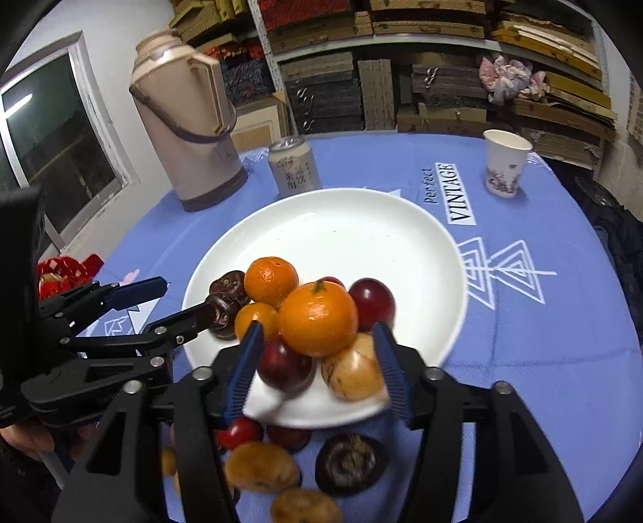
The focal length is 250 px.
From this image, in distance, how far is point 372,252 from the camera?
0.807 feet

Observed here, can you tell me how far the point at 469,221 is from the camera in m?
0.25

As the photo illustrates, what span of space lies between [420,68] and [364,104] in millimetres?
368

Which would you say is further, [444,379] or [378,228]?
[378,228]

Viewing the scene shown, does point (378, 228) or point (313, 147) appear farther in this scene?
point (313, 147)

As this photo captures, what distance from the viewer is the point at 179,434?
0.04m

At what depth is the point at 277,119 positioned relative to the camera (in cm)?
114.4

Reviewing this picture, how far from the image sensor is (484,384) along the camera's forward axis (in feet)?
0.45

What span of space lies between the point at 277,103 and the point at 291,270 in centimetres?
125.0

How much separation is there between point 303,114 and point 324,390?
138.9 cm

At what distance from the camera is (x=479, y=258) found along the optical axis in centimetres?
21.4

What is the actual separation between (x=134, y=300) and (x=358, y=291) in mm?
177

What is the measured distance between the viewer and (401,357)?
8.1 cm

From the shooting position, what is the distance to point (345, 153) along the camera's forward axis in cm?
45.0

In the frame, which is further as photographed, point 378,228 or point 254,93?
point 254,93

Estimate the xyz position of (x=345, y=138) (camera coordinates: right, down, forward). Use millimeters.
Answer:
(63, -293, 517)

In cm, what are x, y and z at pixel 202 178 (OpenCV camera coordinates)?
(-21.2, -16.0, 40.0)
